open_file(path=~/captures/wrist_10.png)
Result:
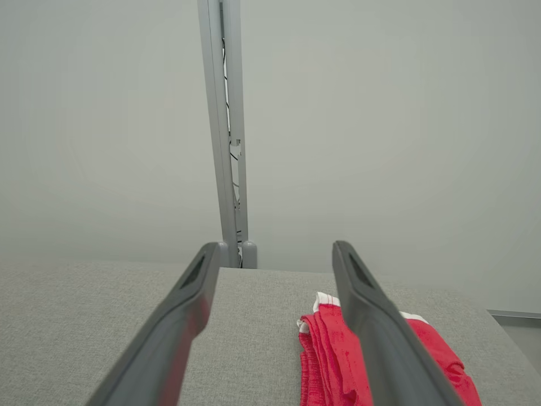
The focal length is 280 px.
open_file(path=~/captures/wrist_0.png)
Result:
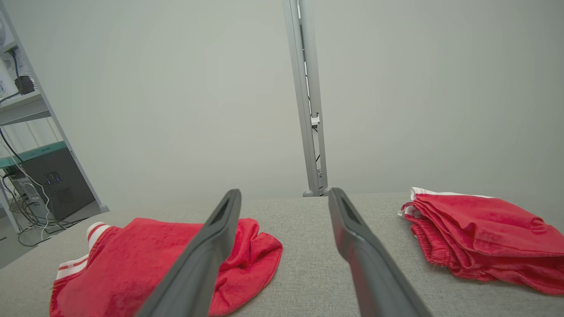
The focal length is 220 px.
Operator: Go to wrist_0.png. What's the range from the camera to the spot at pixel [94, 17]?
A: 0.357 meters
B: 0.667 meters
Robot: B
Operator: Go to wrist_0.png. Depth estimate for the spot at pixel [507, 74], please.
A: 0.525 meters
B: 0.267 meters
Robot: A
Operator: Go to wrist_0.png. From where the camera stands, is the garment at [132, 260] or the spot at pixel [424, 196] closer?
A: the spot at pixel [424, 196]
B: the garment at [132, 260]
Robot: B
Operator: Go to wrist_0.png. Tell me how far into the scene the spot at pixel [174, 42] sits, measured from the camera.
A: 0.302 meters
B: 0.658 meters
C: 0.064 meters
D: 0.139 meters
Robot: B
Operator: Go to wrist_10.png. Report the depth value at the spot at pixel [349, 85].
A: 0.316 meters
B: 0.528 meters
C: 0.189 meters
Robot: B
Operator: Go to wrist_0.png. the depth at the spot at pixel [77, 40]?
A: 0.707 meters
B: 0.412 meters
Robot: A
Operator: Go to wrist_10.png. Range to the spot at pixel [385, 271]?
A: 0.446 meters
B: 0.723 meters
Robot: B
